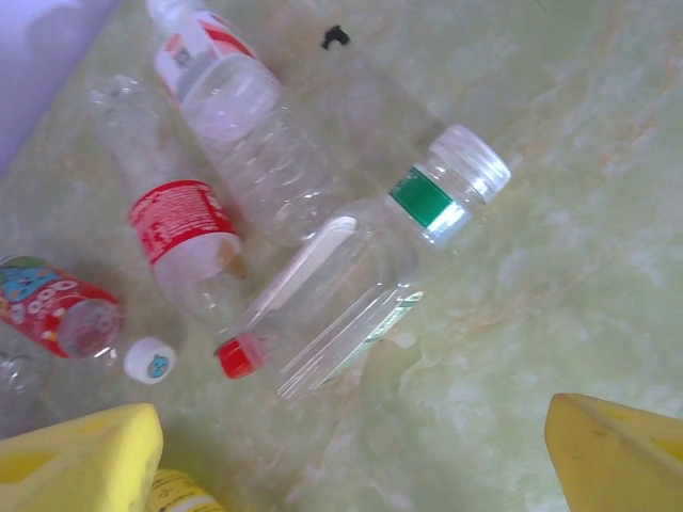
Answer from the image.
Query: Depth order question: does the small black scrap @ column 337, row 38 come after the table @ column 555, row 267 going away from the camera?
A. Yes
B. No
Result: A
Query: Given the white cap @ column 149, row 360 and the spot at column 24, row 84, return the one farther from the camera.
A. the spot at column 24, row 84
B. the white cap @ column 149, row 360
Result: A
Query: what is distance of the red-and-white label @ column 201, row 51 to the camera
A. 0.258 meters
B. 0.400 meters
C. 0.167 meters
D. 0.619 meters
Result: A
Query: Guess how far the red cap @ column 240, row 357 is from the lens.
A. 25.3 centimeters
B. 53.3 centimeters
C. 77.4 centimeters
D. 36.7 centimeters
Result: A
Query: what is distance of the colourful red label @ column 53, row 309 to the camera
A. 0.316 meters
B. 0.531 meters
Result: A
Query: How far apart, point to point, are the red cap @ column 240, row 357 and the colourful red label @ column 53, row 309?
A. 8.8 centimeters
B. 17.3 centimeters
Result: B
